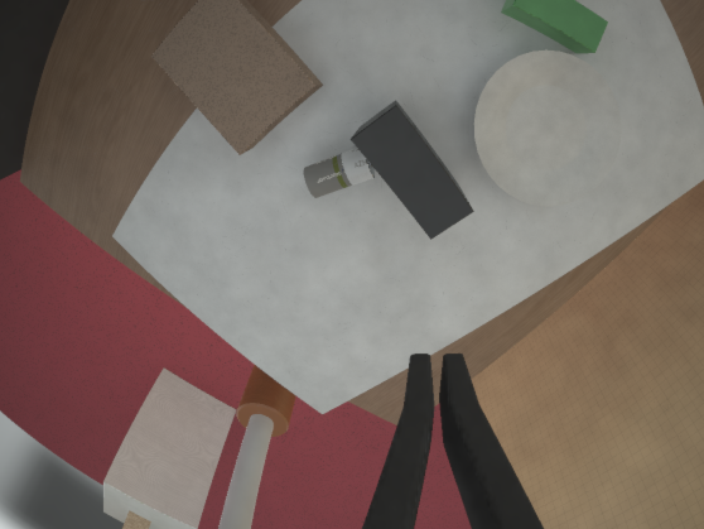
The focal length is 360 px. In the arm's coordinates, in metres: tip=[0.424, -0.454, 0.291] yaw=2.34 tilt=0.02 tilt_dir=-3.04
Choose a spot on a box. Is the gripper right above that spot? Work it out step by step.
Box: at (411, 169)
Spot straight below the gripper: (410, 188)
Error right in the picture ≈ 0.000 m
Error up in the picture ≈ 0.015 m
Picture right, in the arm's axes = (cos(yaw), sin(yaw)) = (cos(2.34), sin(2.34)) = (-0.696, 0.718)
Picture up, in the arm's axes = (-sin(yaw), cos(yaw)) = (-0.718, -0.696)
Move = error right × picture right + error up × picture up = 0.000 × (-0.696, 0.718) + 0.015 × (-0.718, -0.696) = (-0.011, -0.010) m
Goal = tip + move = (0.424, -0.454) + (-0.011, -0.010) = (0.413, -0.464) m
Length of the move = √((-0.011)² + (-0.010)²) = 0.015 m
Lined up (within 0.02 m)? 0.015 < 0.02, so yes
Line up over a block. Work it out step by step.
Block: at (560, 22)
Spot straight below the gripper: (410, 188)
Error right in the picture ≈ 0.131 m
Error up in the picture ≈ 0.151 m
Picture right, in the arm's axes = (cos(yaw), sin(yaw)) = (cos(2.34), sin(2.34)) = (-0.696, 0.718)
Picture up, in the arm's axes = (-sin(yaw), cos(yaw)) = (-0.718, -0.696)
Move = error right × picture right + error up × picture up = 0.131 × (-0.696, 0.718) + 0.151 × (-0.718, -0.696) = (-0.200, -0.011) m
Goal = tip + move = (0.424, -0.454) + (-0.200, -0.011) = (0.224, -0.465) m
Length of the move = √((-0.200)² + (-0.011)²) = 0.200 m
Lined up before moving (within 0.02 m)? 0.200 ≥ 0.02, so no
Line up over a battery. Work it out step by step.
Battery: at (337, 173)
Spot straight below the gripper: (410, 188)
Error right in the picture ≈ -0.065 m
Error up in the picture ≈ 0.000 m
Picture right, in the arm's axes = (cos(yaw), sin(yaw)) = (cos(2.34), sin(2.34)) = (-0.696, 0.718)
Picture up, in the arm's axes = (-sin(yaw), cos(yaw)) = (-0.718, -0.696)
Move = error right × picture right + error up × picture up = -0.065 × (-0.696, 0.718) + 0.000 × (-0.718, -0.696) = (0.045, -0.047) m
Goal = tip + move = (0.424, -0.454) + (0.045, -0.047) = (0.469, -0.501) m
Length of the move = √(0.045² + (-0.047)²) = 0.065 m
Lined up before moving (within 0.02 m)? 0.065 ≥ 0.02, so no
